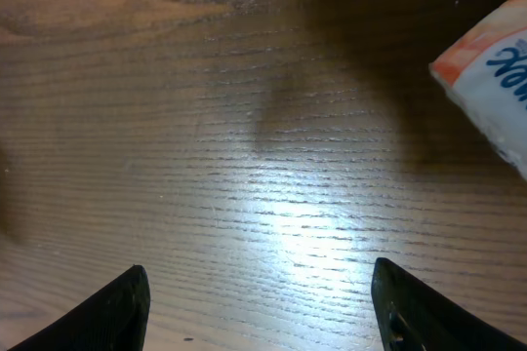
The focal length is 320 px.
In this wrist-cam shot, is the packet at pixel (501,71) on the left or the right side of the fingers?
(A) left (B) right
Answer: (B) right
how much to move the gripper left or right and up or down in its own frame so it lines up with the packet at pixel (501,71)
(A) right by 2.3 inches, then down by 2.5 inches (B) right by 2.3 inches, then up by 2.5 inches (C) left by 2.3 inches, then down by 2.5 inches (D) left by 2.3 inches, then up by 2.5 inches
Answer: (B) right by 2.3 inches, then up by 2.5 inches
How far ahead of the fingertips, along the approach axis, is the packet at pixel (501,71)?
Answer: 0.2 inches
